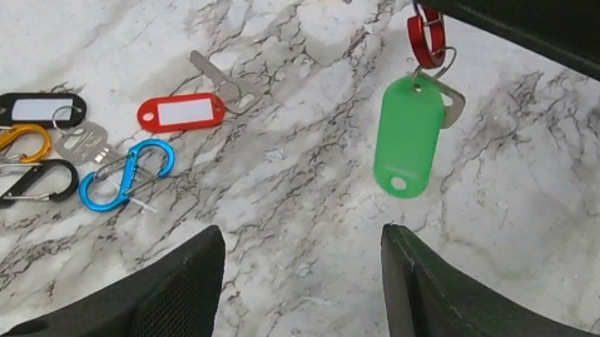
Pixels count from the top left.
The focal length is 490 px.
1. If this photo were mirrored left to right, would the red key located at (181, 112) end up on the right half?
Yes
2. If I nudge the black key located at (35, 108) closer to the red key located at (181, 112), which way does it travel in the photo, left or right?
Right
